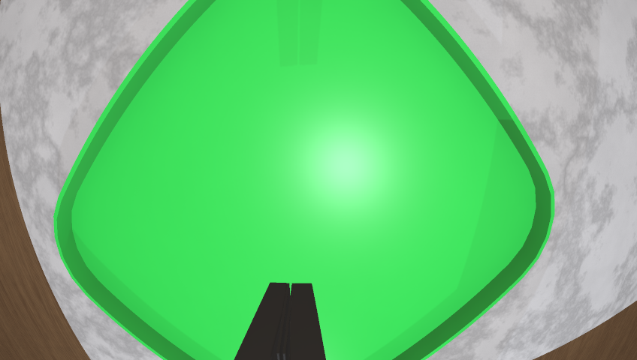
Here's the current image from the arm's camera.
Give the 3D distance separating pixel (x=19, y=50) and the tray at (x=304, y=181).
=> 9.0 inches
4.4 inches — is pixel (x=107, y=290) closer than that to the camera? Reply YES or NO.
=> NO
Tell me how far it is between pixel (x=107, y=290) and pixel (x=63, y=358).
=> 74.5 inches
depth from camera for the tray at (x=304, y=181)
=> 6.0 inches
